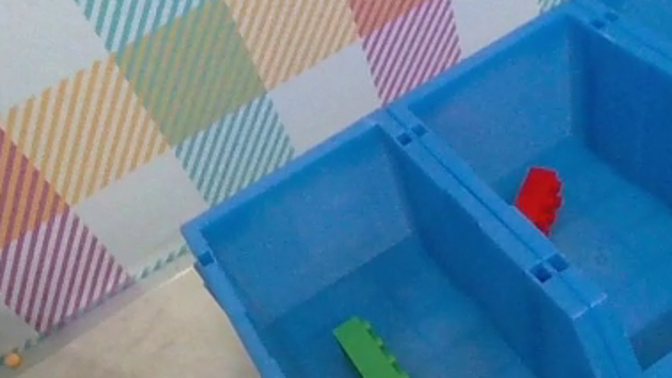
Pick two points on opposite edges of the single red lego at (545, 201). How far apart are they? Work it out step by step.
Real size ≈ 3.1 cm
Edges: (518, 192), (560, 206)
Size in the image = √((560 − 518)² + (206 − 192)²) = 44 px
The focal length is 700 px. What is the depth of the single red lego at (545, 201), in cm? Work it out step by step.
Depth = focal length × real size ÷ size in the image = 700 × 3.1 ÷ 44 = 49.3 cm
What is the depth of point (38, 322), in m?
0.571
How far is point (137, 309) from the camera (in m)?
0.552
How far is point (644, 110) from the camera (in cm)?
45.1
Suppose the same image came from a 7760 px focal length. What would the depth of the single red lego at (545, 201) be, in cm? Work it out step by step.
Depth = focal length × real size ÷ size in the image = 7760 × 3.1 ÷ 44 = 546.7 cm
